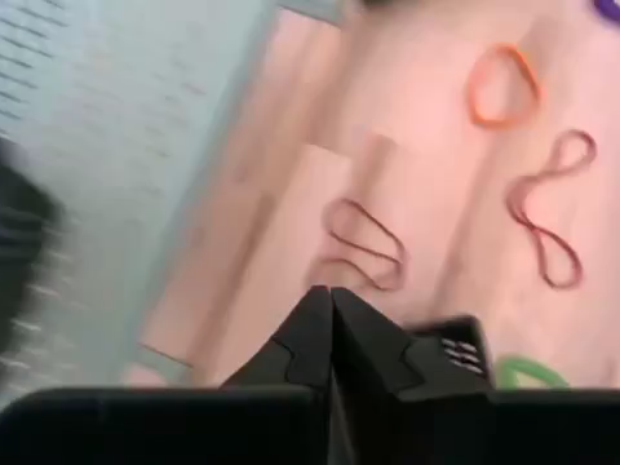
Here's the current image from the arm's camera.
Need depth of the surface at <198, 366> from the camera. (in inches)
12.5 inches

Tell me: the surface at <509, 60> or the surface at <300, 333>, which is nearer the camera?
the surface at <300, 333>

Along the viewing direction, how far away is the surface at <85, 324> (inches)?
12.7 inches

how about the surface at <481, 44>, is it farther than 20 inches from the camera
Answer yes or no.
no

In this picture, how far from the camera is the surface at <399, 83> (inches)?
13.4 inches

For this image, determine the depth of the surface at <131, 239>. (in inches)
13.0 inches

how far between the surface at <481, 44> and the surface at <85, 324>
(in inches)
15.2 inches

